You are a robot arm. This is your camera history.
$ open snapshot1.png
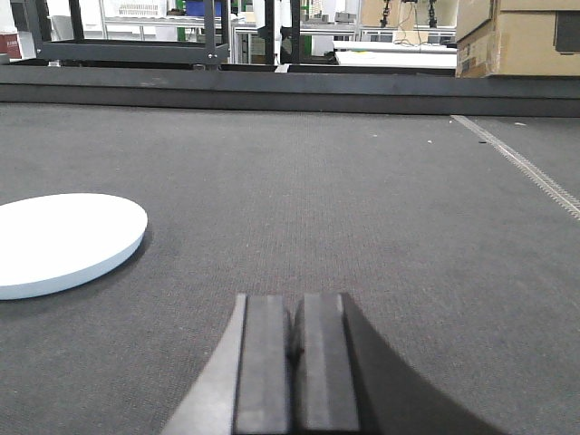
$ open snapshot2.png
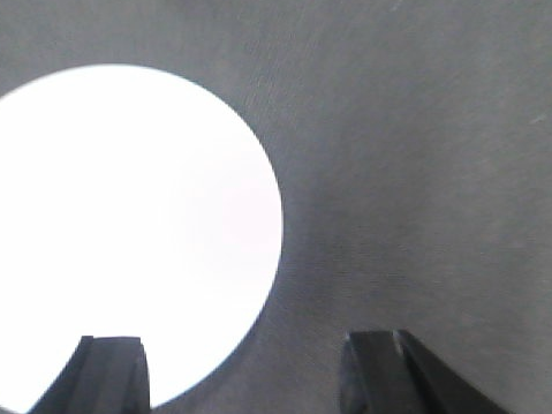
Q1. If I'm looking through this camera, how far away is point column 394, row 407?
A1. ~9.1 cm

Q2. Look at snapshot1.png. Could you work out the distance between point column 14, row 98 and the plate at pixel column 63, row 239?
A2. ~71.6 cm

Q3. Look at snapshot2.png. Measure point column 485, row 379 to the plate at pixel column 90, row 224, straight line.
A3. ~21.7 cm

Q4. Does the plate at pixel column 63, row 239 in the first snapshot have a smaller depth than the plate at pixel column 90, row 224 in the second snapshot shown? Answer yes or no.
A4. no

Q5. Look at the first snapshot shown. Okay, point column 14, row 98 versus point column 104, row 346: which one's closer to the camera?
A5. point column 104, row 346

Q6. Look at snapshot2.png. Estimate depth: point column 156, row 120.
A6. ~31.6 cm

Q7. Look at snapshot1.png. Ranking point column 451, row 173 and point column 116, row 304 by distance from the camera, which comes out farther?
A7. point column 451, row 173

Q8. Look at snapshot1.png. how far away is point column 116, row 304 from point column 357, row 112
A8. ~71.5 cm

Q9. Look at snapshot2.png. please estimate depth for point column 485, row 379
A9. ~28.9 cm

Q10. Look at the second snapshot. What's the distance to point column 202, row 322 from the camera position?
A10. ~27.8 cm

